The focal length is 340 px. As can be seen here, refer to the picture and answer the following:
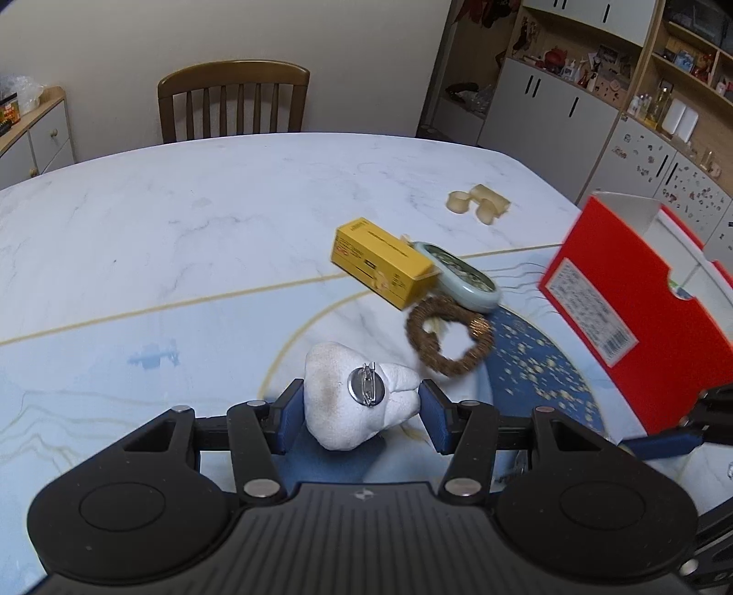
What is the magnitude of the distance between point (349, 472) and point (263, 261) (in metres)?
0.17

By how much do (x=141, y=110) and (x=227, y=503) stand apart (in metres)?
1.16

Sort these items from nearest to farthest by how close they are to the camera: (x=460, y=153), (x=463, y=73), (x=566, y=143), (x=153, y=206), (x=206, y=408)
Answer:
1. (x=206, y=408)
2. (x=153, y=206)
3. (x=460, y=153)
4. (x=566, y=143)
5. (x=463, y=73)

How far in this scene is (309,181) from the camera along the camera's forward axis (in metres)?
0.36

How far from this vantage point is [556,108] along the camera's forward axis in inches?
67.39

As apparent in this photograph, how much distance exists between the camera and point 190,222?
278mm

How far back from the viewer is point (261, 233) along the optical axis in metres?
0.28

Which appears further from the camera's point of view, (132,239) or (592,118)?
(592,118)

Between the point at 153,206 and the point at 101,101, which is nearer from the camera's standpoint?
the point at 153,206

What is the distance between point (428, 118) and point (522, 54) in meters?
1.14

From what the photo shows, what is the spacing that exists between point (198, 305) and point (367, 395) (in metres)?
0.15

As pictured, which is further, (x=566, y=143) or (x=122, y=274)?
(x=566, y=143)

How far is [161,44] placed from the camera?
643 millimetres

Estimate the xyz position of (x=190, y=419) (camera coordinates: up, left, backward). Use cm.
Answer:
(-3.3, 4.9, -8.5)

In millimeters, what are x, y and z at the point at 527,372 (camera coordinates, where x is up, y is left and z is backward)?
(-51, -123, -234)

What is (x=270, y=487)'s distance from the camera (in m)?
0.06

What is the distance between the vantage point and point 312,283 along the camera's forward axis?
25.4cm

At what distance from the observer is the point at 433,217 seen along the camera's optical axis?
0.35 meters

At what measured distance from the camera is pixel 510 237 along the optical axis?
1.187 feet

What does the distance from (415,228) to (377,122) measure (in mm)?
1061

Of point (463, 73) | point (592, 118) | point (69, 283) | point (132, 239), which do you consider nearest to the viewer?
point (69, 283)

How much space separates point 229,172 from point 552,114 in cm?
226.5

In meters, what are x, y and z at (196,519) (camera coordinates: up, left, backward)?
(-0.039, 0.030, -0.048)
